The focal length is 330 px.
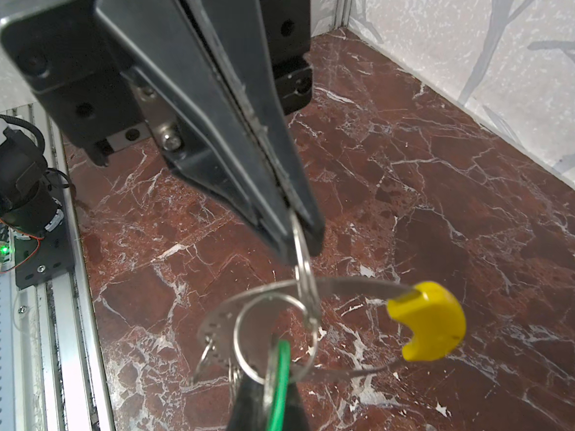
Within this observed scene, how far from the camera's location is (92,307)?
16.29 inches

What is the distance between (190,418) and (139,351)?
94mm

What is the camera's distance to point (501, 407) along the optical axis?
0.38 meters

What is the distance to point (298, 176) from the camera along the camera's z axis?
0.08 metres

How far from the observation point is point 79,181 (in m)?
0.53

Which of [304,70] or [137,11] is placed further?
[304,70]

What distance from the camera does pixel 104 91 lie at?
0.350ft

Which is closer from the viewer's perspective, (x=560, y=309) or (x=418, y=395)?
(x=418, y=395)

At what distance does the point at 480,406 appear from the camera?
377 millimetres

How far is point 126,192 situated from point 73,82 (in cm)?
46.2

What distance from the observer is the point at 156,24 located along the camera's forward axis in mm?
80

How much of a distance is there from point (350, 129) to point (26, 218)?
1.737 feet

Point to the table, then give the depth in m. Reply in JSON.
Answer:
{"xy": [466, 201], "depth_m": 0.531}

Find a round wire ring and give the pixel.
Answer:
[236, 343]

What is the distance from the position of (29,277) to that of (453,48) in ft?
2.68

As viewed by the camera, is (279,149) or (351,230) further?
(351,230)

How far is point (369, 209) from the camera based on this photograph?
1.693 feet

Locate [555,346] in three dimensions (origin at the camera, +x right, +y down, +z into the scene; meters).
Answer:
(0.308, 0.139, 0.417)

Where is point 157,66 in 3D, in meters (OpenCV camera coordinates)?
(-0.033, -0.035, 0.078)
